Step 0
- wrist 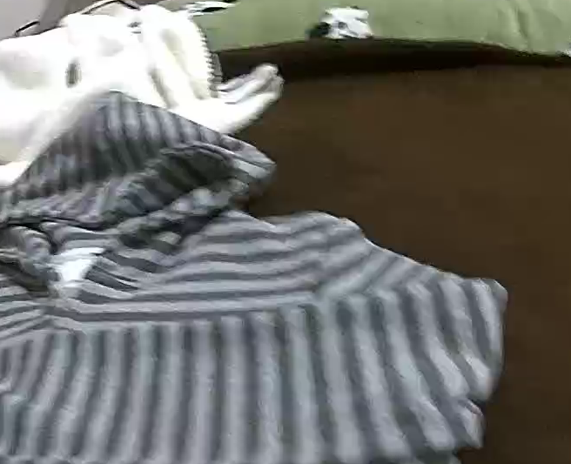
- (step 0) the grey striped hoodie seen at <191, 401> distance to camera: 10.8 inches
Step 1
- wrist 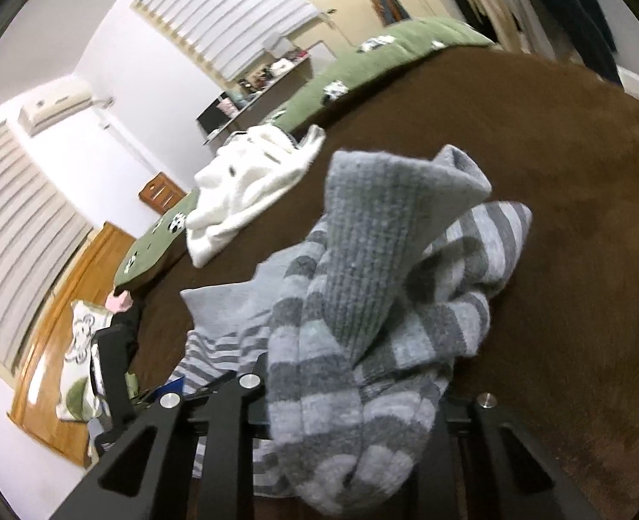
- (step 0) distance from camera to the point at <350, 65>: 28.8 inches
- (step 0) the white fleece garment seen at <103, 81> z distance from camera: 23.2 inches
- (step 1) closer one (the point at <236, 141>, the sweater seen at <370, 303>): the sweater seen at <370, 303>
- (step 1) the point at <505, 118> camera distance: 9.8 inches
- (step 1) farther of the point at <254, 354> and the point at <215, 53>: the point at <215, 53>
